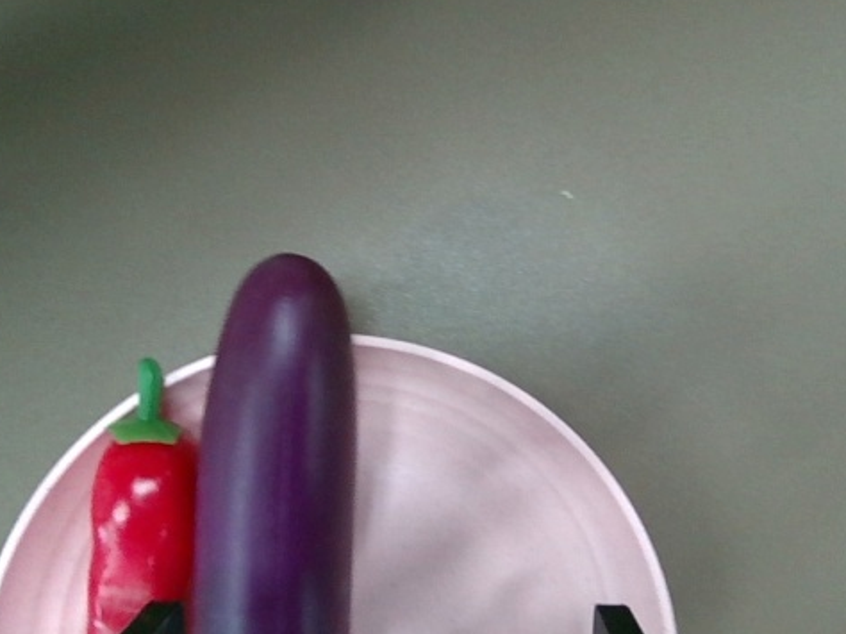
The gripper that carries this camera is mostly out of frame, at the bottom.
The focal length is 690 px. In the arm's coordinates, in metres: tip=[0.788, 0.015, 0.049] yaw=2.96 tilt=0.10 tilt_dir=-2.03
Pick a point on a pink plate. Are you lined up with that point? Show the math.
Pink plate: pixel (466, 563)
Spot straight below the gripper: (398, 559)
Gap right in the picture ≈ 0.022 m
Gap up in the picture ≈ -0.001 m
Picture right, in the arm's axes = (cos(yaw), sin(yaw)) = (cos(2.96), sin(2.96)) = (-0.984, 0.181)
Picture up, in the arm's axes = (-sin(yaw), cos(yaw)) = (-0.181, -0.984)
Move = gap right × picture right + gap up × picture up = 0.022 × (-0.984, 0.181) + (-0.001) × (-0.181, -0.984) = (-0.021, 0.005) m
New position = tip + move = (0.788, 0.015) + (-0.021, 0.005) = (0.767, 0.020) m
Length of the move = √((-0.021)² + 0.005²) = 0.022 m
Lined up (within 0.02 m)? 0.022 ≥ 0.02, so no
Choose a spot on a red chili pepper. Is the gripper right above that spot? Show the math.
Red chili pepper: pixel (141, 529)
Spot straight below the gripper: (398, 559)
Gap right in the picture ≈ -0.066 m
Gap up in the picture ≈ 0.018 m
Picture right, in the arm's axes = (cos(yaw), sin(yaw)) = (cos(2.96), sin(2.96)) = (-0.984, 0.181)
Picture up, in the arm's axes = (-sin(yaw), cos(yaw)) = (-0.181, -0.984)
Move = gap right × picture right + gap up × picture up = -0.066 × (-0.984, 0.181) + 0.018 × (-0.181, -0.984) = (0.062, -0.030) m
New position = tip + move = (0.788, 0.015) + (0.062, -0.030) = (0.850, -0.015) m
Length of the move = √(0.062² + (-0.030)²) = 0.069 m
Lined up (within 0.02 m)? 0.069 ≥ 0.02, so no
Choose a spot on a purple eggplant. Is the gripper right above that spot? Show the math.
Purple eggplant: pixel (275, 529)
Spot straight below the gripper: (398, 559)
Gap right in the picture ≈ -0.027 m
Gap up in the picture ≈ 0.021 m
Picture right, in the arm's axes = (cos(yaw), sin(yaw)) = (cos(2.96), sin(2.96)) = (-0.984, 0.181)
Picture up, in the arm's axes = (-sin(yaw), cos(yaw)) = (-0.181, -0.984)
Move = gap right × picture right + gap up × picture up = -0.027 × (-0.984, 0.181) + 0.021 × (-0.181, -0.984) = (0.023, -0.026) m
New position = tip + move = (0.788, 0.015) + (0.023, -0.026) = (0.811, -0.011) m
Length of the move = √(0.023² + (-0.026)²) = 0.035 m
Lined up (within 0.02 m)? 0.035 ≥ 0.02, so no
